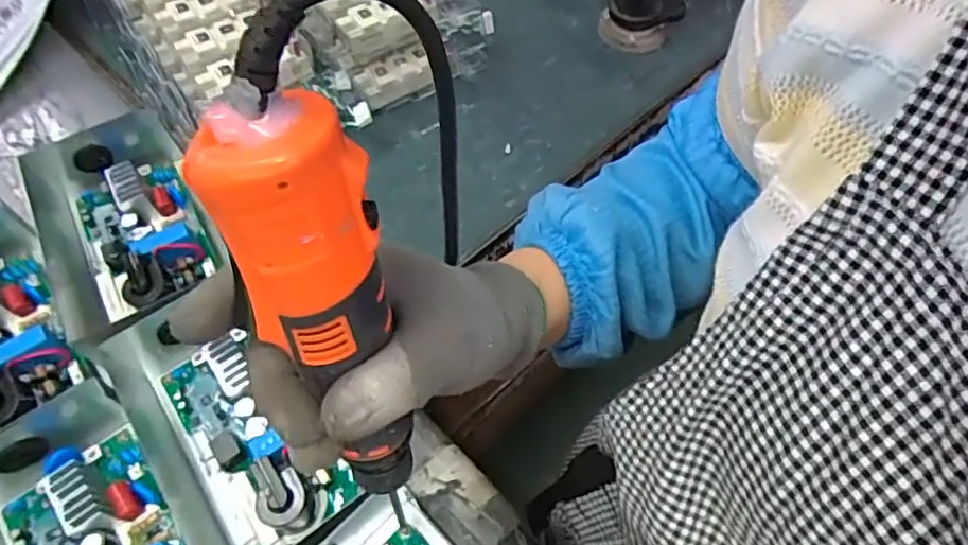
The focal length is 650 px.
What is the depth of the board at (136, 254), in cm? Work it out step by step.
Opposite edges: (75, 132), (153, 311)
Real size: about 15.8 cm
Size in the image = sqrt((153 - 75)^2 + (311 - 132)^2) = 195 px
Depth = focal length * real size / size in the image = 650 * 15.8 / 195 = 52.7 cm
